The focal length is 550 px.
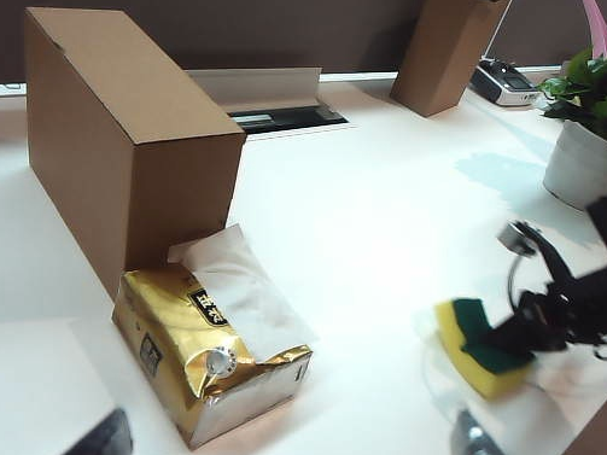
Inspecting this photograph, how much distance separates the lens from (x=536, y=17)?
4.595ft

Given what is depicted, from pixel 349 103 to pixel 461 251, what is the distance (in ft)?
1.383

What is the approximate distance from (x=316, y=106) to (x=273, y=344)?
612 mm

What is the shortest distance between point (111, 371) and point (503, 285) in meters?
0.468

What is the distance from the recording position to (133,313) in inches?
17.26

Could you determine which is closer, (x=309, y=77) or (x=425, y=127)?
(x=309, y=77)

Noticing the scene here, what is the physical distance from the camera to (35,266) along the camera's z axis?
1.655 feet

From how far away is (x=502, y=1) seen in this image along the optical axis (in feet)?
3.257

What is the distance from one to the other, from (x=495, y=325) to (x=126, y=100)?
449 mm

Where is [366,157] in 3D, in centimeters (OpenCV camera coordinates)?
(9.9, -11.1, 85.6)

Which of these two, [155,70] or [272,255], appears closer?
[155,70]

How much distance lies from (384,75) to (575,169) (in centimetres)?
46.8

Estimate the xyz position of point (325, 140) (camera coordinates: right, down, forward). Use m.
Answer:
(0.034, -0.138, 0.861)

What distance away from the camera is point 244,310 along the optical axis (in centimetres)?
44.2

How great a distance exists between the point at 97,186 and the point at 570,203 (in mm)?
783

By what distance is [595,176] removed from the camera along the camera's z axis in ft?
2.851

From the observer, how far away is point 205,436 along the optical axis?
406mm

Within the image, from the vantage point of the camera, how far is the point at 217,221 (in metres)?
0.484

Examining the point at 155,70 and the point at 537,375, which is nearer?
the point at 155,70

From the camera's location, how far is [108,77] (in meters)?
0.445

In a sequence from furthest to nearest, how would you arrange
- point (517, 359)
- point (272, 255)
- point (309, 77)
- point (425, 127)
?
1. point (425, 127)
2. point (309, 77)
3. point (272, 255)
4. point (517, 359)

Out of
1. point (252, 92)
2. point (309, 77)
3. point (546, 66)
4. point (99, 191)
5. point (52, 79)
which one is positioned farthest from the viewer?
point (546, 66)

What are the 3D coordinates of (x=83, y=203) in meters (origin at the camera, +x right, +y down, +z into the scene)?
(-0.192, -0.022, 0.498)
